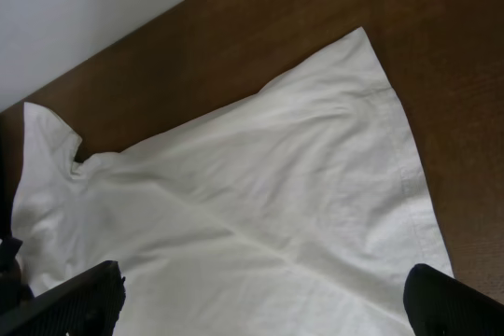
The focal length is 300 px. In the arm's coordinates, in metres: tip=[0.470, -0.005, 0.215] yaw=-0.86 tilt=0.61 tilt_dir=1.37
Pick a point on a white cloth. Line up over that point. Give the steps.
White cloth: at (259, 216)
Where the gripper would land: (353, 211)
Error right in the image ~ -0.100 m
Error up in the image ~ -0.010 m
Image right, in the arm's axes = (cos(yaw), sin(yaw)) = (cos(-0.86), sin(-0.86)) = (0.652, -0.758)
Image up, in the arm's axes = (-sin(yaw), cos(yaw)) = (0.758, 0.652)
Move = error right * image right + error up * image up = -0.100 * (0.652, -0.758) + (-0.010) * (0.758, 0.652) = (-0.073, 0.069) m
Goal = tip + move = (0.470, -0.005) + (-0.073, 0.069) = (0.397, 0.064) m
Distance to move = sqrt((-0.073)**2 + 0.069**2) = 0.100 m
Lined up before the move (within 0.02 m)? 0.100 >= 0.02, so no
